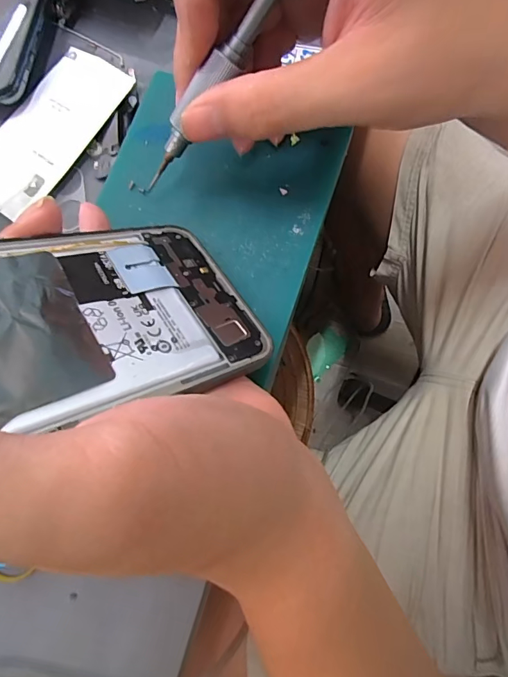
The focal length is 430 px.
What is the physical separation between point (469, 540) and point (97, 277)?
376 millimetres

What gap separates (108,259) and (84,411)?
63 mm

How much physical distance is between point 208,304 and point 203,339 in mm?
19

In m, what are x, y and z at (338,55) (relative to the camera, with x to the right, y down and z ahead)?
(0.029, -0.099, 0.144)

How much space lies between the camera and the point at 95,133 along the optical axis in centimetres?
22.6

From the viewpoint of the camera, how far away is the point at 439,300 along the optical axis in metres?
0.444

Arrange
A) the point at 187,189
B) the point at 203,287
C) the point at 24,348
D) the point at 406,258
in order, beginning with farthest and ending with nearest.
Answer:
the point at 406,258 → the point at 187,189 → the point at 203,287 → the point at 24,348

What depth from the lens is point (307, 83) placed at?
5.82 inches

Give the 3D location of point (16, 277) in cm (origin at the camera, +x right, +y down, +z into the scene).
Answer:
(-7.4, -1.9, 13.5)

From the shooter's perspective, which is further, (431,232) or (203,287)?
(431,232)

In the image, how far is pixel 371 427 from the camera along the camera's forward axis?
463mm

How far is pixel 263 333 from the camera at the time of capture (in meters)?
0.178

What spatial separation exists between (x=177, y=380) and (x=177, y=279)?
4.8 cm

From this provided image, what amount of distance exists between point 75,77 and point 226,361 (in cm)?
19.1

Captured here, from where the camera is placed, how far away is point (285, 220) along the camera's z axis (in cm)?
19.9

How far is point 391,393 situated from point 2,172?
814 millimetres

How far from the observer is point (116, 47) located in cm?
24.1

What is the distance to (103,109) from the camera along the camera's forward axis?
0.743 feet

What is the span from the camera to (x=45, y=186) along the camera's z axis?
22.5cm

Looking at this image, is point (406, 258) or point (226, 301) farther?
point (406, 258)

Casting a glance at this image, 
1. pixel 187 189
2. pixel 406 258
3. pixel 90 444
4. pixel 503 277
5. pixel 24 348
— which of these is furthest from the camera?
pixel 406 258

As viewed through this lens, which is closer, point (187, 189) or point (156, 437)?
point (156, 437)

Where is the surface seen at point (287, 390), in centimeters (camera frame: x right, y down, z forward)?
(4.8, 7.4, 63.5)
